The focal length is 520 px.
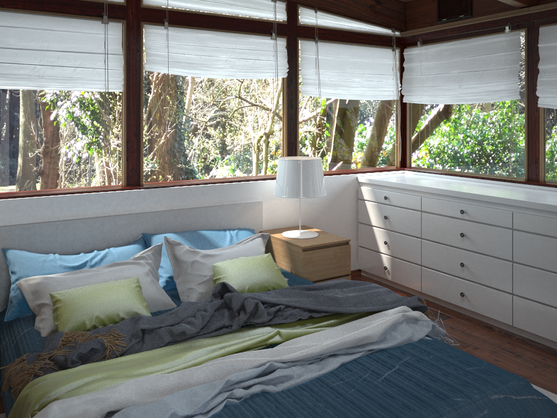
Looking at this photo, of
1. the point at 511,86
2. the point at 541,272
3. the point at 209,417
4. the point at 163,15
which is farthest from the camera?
the point at 511,86

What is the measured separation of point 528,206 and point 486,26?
167cm

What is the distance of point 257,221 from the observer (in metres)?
4.17

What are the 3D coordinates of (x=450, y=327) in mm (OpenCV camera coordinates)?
(1154, 781, 3672)

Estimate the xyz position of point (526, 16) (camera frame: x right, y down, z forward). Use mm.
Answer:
(1906, -1456, 3794)

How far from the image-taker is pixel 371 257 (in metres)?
4.65

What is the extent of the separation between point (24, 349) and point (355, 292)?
171 cm

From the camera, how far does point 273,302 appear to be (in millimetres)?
2792

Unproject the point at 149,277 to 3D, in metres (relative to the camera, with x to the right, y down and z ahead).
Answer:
(-0.75, 0.39, 3.17)

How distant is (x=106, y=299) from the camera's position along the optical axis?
9.32 ft

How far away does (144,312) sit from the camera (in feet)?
9.54

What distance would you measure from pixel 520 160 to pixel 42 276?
3485 millimetres

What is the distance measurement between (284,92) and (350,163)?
0.97 meters

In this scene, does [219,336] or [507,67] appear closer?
[219,336]

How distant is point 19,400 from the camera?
2.17 meters

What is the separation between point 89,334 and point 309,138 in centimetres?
255

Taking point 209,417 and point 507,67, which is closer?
point 209,417

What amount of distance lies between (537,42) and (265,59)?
2.11 meters

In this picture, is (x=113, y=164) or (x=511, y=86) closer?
(x=113, y=164)

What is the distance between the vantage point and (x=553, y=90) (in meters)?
3.67

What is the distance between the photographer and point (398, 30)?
16.1ft

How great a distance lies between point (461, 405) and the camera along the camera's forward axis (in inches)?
85.2

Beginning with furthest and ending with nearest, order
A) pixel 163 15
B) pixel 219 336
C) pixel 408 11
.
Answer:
pixel 408 11 > pixel 163 15 > pixel 219 336
